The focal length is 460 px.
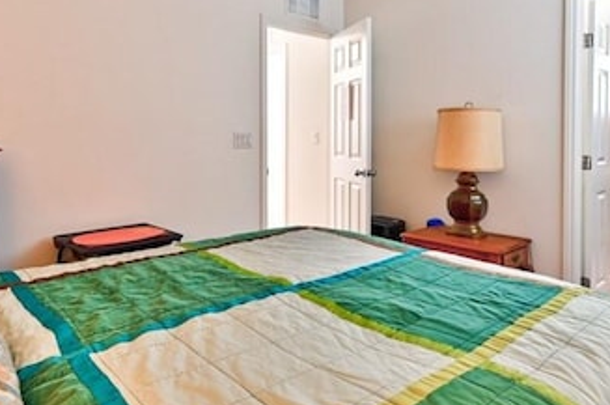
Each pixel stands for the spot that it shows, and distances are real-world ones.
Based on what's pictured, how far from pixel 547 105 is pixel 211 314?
2673 millimetres

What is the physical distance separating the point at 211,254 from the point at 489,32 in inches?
100

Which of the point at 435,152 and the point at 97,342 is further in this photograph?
the point at 435,152

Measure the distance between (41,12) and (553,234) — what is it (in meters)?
3.33

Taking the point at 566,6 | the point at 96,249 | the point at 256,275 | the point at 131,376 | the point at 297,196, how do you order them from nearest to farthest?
the point at 131,376 < the point at 256,275 < the point at 96,249 < the point at 566,6 < the point at 297,196

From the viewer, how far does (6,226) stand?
2.40 metres

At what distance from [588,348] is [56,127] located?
8.41ft

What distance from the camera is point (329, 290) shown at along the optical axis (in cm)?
143

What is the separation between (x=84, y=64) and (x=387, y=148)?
2404mm

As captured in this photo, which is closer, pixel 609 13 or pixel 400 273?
pixel 400 273

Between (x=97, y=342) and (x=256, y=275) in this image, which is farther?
(x=256, y=275)

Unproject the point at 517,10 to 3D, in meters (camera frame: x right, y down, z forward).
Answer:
(1.44, -1.32, 2.98)

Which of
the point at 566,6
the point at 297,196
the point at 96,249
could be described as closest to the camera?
the point at 96,249

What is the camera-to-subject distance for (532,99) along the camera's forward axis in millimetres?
3016

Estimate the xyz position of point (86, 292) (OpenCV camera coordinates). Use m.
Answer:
(-0.63, 0.24, 1.38)

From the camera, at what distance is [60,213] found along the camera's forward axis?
8.48ft

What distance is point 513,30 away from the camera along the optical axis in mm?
3022

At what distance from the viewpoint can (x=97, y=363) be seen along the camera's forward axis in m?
0.97

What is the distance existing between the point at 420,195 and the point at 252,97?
5.07 ft

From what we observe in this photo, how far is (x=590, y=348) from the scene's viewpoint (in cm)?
106

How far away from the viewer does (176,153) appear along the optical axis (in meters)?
3.02

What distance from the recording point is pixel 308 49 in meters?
4.52

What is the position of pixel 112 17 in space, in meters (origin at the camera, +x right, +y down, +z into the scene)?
(-1.14, -1.11, 2.61)
